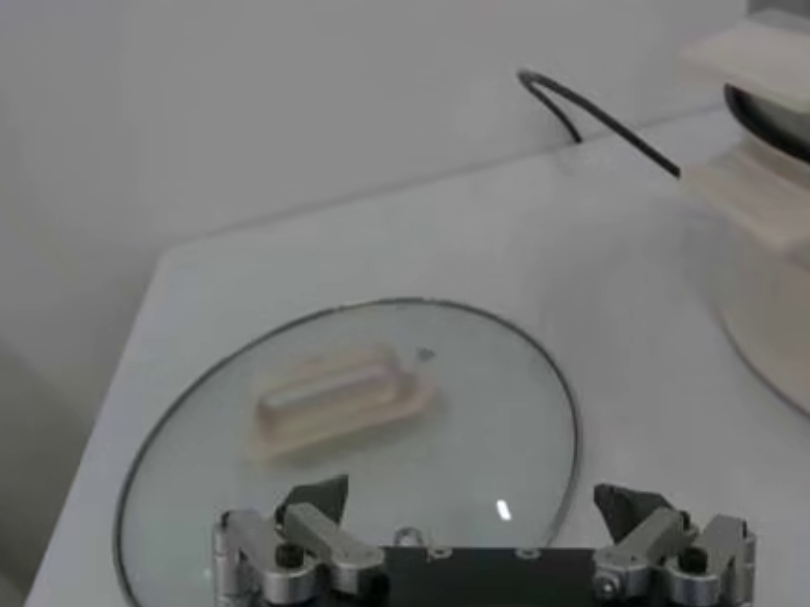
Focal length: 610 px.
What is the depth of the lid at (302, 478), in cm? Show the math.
Actual span: about 28.2 cm
Endpoints: (115, 554), (561, 375)
Span in pixels = sqrt((561 - 115)^2 + (554 - 375)^2) = 481 px
Distance from the camera = focal length * actual span / span in pixels = 610 * 28.2 / 481 = 35.8 cm
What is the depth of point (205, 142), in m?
0.589
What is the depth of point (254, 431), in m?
0.348
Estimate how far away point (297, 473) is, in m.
0.360
